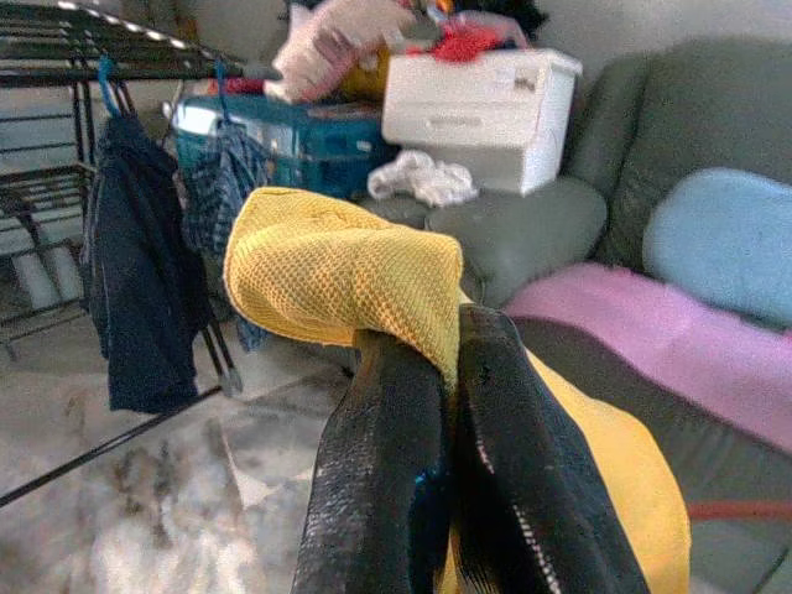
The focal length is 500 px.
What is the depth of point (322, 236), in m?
0.086
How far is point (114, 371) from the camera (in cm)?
75.1
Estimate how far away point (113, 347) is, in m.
0.739
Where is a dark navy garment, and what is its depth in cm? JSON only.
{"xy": [139, 303], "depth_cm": 75.2}
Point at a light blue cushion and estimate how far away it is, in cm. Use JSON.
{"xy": [719, 235], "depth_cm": 100.2}
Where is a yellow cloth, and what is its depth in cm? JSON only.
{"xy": [317, 269], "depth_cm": 8.3}
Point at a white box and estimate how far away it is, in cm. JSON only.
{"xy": [490, 114], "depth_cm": 102.0}
